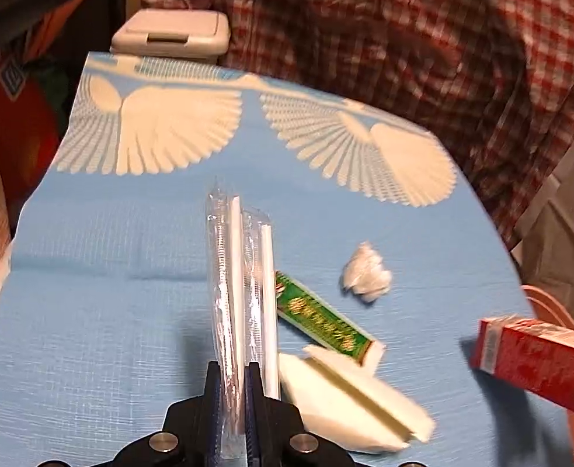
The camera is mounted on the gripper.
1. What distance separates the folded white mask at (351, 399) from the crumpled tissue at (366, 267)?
around 9.7 cm
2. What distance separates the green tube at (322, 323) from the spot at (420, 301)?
around 9.5 cm
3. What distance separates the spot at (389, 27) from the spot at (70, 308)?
around 69.2 cm
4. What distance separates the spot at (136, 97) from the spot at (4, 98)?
around 19.4 cm
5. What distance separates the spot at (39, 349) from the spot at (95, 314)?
around 4.2 cm
